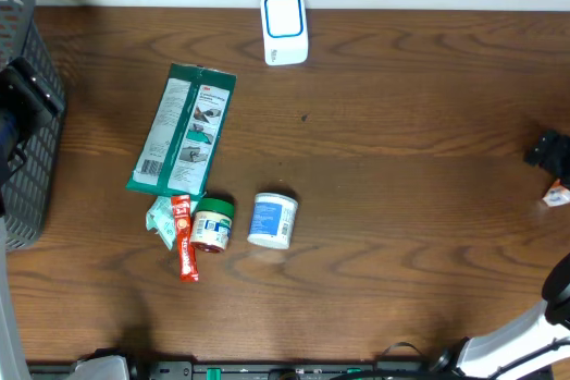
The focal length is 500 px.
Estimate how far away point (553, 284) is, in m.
0.52
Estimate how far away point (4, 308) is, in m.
0.38
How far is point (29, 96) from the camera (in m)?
0.51
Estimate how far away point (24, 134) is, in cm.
51.8
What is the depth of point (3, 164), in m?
0.40
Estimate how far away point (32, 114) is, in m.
0.51
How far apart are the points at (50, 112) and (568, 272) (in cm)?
55.8
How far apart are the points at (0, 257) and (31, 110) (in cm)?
18.6
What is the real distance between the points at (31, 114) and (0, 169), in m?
0.14
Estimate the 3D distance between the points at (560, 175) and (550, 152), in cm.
4.0
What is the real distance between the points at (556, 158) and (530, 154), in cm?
4.1
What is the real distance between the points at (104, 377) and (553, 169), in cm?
74.2
